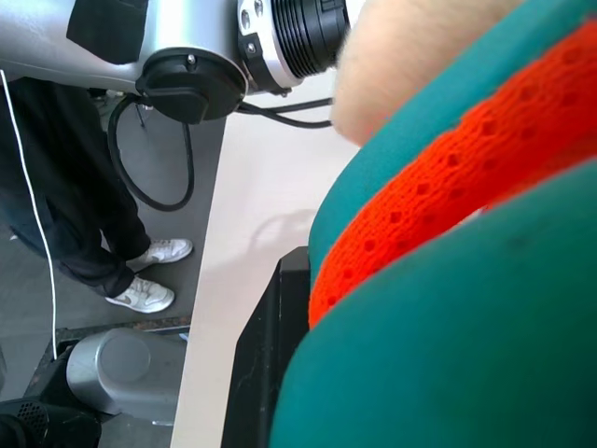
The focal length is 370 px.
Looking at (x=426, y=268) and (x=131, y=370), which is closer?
(x=426, y=268)

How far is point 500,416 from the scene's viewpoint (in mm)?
53

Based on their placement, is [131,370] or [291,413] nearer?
[291,413]

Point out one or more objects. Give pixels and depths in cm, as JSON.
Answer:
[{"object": "teal strap", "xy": [448, 337], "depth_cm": 5.4}]

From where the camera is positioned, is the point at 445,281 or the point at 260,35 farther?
the point at 260,35

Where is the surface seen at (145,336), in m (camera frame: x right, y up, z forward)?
(-0.162, -0.123, 0.400)

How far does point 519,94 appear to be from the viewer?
55 mm

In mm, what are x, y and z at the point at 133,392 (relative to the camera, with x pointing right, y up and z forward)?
(-159, -168, 364)

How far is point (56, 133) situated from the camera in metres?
0.828

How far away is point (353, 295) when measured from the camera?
2.39 inches

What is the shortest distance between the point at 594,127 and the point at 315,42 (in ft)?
0.552

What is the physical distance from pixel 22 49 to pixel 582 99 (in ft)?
0.840

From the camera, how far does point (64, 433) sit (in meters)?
0.291

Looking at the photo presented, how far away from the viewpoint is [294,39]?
0.657ft

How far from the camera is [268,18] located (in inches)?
7.73

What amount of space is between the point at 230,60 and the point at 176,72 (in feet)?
0.100

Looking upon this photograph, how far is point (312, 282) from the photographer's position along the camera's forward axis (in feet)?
0.232

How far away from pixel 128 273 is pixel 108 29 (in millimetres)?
924
